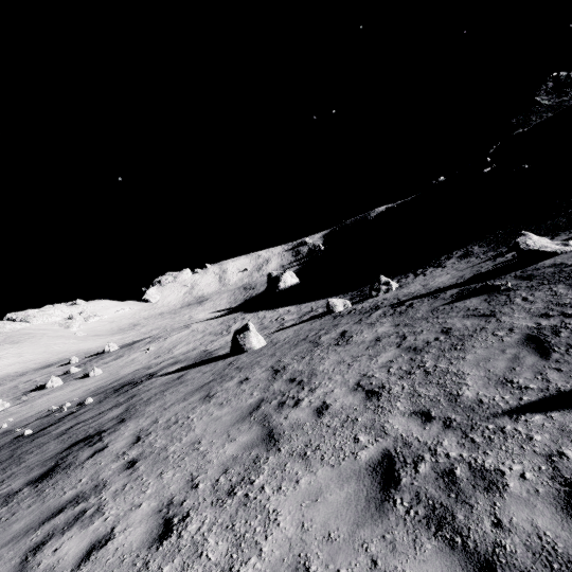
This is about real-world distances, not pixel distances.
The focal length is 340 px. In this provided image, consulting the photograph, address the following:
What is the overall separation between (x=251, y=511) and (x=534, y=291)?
28.8 ft

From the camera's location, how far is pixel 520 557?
9.63ft

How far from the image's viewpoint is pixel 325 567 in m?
3.37

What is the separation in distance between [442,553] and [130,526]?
13.8ft

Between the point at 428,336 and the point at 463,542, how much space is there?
6023 mm

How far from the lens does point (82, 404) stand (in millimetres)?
16335

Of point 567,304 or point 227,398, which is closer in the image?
point 567,304

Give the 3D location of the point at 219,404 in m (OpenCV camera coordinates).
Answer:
(-1.78, 3.16, 8.90)

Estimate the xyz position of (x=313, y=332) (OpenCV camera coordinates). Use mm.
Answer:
(1142, 2051, 14815)

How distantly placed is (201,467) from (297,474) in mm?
2020

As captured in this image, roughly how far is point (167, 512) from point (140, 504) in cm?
73

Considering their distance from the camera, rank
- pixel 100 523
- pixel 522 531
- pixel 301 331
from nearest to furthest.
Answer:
pixel 522 531
pixel 100 523
pixel 301 331

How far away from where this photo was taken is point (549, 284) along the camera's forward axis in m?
9.21

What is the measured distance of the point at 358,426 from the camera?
18.5 ft

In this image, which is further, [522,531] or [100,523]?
[100,523]

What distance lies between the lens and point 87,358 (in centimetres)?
4012

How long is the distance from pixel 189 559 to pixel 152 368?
790 inches

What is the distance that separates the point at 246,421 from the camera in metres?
7.33

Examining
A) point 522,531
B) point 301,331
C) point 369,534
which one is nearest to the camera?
point 522,531

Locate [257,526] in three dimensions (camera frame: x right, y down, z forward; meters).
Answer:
(-0.36, 2.99, 4.15)

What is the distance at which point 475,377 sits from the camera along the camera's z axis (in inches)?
234

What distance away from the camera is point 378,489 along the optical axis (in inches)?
164

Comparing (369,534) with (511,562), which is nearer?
(511,562)
